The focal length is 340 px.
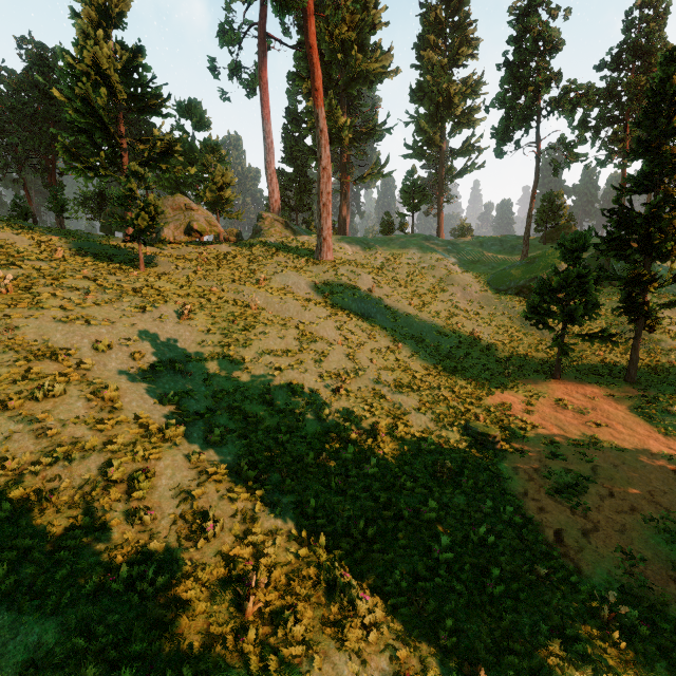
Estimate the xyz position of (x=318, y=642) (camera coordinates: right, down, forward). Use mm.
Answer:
(-346, 5402, 5992)

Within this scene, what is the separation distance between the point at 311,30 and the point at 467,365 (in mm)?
27682

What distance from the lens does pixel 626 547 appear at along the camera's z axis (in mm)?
10172

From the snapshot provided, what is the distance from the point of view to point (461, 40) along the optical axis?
4653cm

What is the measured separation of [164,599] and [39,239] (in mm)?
25058

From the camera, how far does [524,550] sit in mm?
9461

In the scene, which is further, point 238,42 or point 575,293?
point 238,42

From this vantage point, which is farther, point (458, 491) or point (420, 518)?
point (458, 491)

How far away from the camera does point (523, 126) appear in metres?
31.7

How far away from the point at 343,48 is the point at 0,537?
5961cm

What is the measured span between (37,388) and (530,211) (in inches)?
1623

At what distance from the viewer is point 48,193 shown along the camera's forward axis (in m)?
73.7

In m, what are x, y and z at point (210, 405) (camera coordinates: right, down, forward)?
(-4.70, 2.47, 12.47)

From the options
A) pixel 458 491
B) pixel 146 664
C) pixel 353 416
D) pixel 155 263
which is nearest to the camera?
pixel 146 664

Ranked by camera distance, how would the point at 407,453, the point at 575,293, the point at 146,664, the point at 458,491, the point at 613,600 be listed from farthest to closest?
the point at 575,293, the point at 407,453, the point at 458,491, the point at 613,600, the point at 146,664

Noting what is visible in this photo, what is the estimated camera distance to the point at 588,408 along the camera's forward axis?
17484 millimetres

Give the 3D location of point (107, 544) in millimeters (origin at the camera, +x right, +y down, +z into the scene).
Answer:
(-4577, 4095, 6703)

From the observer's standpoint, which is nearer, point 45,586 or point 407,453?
point 45,586

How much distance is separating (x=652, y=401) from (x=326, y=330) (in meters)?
17.4

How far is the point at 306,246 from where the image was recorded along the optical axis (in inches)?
1345

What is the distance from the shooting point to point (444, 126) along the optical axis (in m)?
51.9

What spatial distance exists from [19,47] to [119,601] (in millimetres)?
76692

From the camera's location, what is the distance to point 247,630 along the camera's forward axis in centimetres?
601
